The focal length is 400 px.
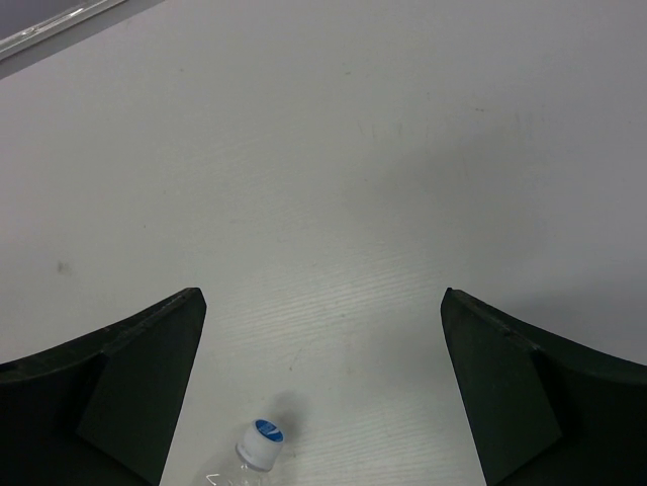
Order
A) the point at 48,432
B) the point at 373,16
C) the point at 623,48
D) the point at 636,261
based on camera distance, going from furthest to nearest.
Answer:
the point at 373,16
the point at 623,48
the point at 636,261
the point at 48,432

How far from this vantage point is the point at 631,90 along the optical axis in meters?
0.30

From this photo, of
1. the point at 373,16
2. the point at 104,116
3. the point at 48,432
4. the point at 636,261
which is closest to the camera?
the point at 48,432

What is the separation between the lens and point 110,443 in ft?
0.29

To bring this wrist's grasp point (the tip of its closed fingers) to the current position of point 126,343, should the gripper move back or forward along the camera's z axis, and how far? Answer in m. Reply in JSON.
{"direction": "back", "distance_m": 0.054}

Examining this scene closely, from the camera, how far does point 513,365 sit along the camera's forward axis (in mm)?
89

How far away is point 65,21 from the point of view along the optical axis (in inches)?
18.48

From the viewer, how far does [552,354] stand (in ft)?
0.26

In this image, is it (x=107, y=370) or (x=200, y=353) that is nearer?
(x=107, y=370)

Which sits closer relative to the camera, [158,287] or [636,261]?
[636,261]

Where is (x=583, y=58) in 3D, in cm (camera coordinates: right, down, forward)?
(20.7, -14.3, 30.9)

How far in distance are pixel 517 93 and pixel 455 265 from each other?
5.82 inches

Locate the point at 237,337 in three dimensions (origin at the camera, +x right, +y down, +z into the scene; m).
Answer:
(-0.073, 0.085, 0.351)

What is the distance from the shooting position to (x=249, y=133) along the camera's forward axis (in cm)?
37.8

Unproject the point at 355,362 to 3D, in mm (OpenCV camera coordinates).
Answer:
(29, 98, 321)

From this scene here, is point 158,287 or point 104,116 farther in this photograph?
point 104,116

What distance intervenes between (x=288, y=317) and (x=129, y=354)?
0.25 meters

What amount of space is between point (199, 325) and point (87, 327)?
1.025 ft

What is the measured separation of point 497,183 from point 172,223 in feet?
0.96

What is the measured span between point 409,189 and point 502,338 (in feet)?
0.81

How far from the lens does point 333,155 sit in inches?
13.86

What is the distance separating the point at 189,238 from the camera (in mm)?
378

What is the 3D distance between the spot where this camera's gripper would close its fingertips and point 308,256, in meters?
0.20

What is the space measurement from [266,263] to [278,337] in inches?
2.55

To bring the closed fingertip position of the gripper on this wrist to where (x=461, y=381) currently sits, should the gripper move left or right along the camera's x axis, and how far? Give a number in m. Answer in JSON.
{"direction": "right", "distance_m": 0.045}

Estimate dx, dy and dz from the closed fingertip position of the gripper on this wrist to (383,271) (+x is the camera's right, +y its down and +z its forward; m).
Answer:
(0.052, 0.004, 0.177)

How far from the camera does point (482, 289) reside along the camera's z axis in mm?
304
